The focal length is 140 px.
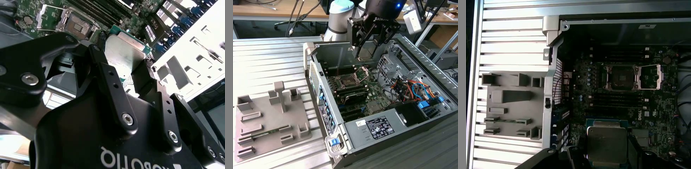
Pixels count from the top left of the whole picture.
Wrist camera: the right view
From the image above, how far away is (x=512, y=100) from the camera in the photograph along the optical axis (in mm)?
344

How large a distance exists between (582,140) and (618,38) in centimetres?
28.8

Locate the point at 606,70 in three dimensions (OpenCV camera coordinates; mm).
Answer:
(79, -46, 391)

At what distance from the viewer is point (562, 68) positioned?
0.38 meters

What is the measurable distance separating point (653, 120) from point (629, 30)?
238 mm

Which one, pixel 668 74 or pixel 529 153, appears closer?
pixel 668 74

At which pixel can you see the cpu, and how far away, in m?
[607,142], 0.149 m

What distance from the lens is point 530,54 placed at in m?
0.45

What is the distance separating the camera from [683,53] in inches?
14.89

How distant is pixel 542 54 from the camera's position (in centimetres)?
43.9

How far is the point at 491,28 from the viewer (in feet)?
1.56

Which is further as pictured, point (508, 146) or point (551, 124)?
point (508, 146)

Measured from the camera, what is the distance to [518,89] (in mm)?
443

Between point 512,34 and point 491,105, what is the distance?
24.6 centimetres

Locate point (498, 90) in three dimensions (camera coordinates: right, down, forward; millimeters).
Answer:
(-174, 8, 304)

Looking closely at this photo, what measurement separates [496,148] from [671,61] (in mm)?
590

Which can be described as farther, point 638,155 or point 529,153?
point 529,153

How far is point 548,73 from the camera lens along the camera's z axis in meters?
0.27
